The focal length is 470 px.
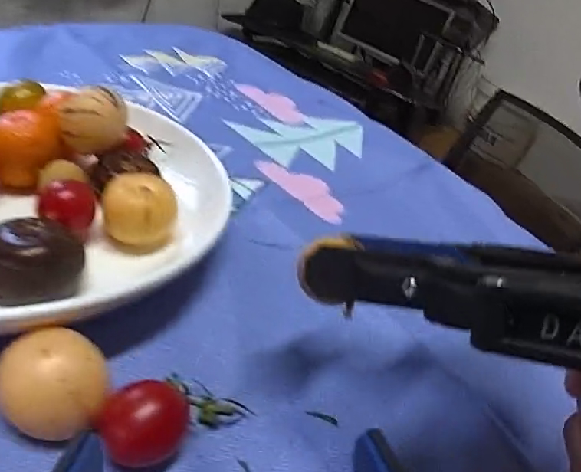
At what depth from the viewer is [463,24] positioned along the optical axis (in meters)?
1.384

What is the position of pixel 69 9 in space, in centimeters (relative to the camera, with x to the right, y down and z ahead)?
(-64.1, -73.0, 122.1)

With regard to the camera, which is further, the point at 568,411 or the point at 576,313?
the point at 568,411

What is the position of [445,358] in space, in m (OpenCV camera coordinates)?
(0.089, 0.066, 0.249)

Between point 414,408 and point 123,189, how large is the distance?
0.176 m

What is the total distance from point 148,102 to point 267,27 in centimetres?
122.3

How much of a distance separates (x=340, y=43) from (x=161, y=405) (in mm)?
1906

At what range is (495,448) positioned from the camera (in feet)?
0.667

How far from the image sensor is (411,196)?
1.343 ft

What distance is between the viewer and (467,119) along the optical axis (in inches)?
62.55

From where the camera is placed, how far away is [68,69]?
17.23 inches

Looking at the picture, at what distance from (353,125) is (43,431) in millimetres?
445

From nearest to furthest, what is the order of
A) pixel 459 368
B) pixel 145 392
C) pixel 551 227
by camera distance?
pixel 145 392
pixel 459 368
pixel 551 227

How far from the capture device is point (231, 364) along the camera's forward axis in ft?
0.642

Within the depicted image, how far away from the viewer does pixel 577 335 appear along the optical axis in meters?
0.101

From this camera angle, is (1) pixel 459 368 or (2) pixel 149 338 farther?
(1) pixel 459 368

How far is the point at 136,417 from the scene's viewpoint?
5.26 inches

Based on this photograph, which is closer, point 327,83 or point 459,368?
point 459,368

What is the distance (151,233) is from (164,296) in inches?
1.21

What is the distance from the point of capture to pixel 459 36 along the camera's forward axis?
55.05 inches

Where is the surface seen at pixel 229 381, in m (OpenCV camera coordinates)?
(-0.025, 0.060, 0.187)

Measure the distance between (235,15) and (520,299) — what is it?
166.8cm

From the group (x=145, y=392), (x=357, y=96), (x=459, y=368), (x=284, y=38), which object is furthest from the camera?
(x=284, y=38)
